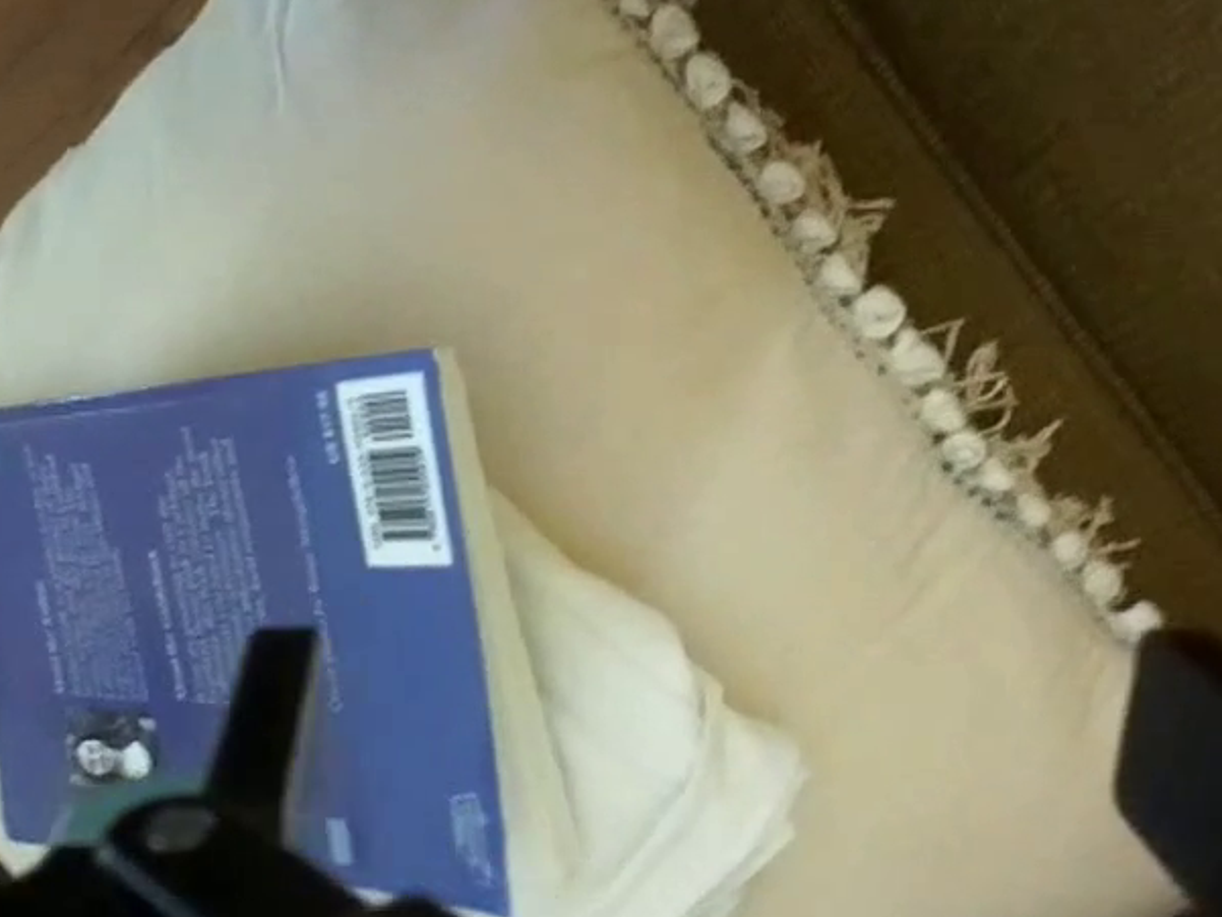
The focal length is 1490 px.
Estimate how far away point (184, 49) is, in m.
0.483
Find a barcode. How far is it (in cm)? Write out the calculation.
Pixel: (393, 470)
Edge pixels: (379, 376), (408, 567)
Apparent span = √((408 − 379)² + (567 − 376)²) = 193 px
True span ≈ 5.2 cm
Distance = focal length × true span ÷ apparent span = 1490 × 5.2 ÷ 193 = 40.1 cm
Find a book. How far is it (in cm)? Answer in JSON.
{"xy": [194, 511], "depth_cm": 45.3}
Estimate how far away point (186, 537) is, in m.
0.458
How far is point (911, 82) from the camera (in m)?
0.502
